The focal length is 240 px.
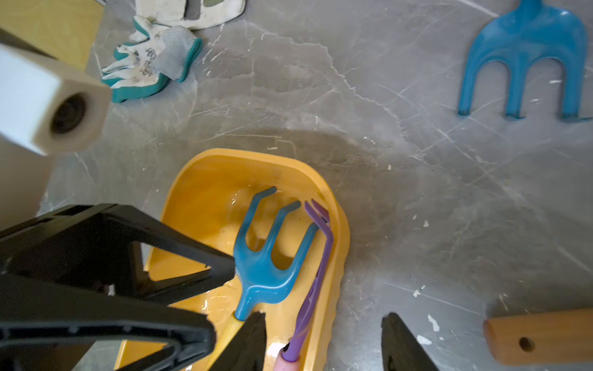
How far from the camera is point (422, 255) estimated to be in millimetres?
174

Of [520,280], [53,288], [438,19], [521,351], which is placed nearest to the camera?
[53,288]

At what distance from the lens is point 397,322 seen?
0.083 meters

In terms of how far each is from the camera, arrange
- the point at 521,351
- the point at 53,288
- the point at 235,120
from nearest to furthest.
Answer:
the point at 53,288 < the point at 521,351 < the point at 235,120

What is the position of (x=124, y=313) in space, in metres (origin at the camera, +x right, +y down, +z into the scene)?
(-0.066, 0.046, 0.097)

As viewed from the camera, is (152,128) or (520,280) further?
(152,128)

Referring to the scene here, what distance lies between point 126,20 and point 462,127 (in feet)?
2.012

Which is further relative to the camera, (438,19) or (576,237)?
(438,19)

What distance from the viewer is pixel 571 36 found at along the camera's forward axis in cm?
15.3

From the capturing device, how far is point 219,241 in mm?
262

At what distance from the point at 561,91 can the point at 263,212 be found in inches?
10.14

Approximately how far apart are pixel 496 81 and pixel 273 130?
20.6 centimetres

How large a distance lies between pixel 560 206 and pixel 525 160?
0.115 feet

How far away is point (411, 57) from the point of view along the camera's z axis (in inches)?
8.37

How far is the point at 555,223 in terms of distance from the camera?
0.142 meters

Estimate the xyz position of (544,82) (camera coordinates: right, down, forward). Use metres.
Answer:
(0.185, -0.071, 0.162)

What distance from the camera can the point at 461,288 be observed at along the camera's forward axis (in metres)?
0.159

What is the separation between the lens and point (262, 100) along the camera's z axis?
0.287 metres

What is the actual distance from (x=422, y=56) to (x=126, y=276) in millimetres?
278

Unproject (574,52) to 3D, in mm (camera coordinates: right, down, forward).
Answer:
(195, -87, 151)

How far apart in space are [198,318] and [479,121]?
8.80 inches

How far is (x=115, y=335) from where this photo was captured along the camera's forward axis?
95 mm

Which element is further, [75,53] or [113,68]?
[75,53]
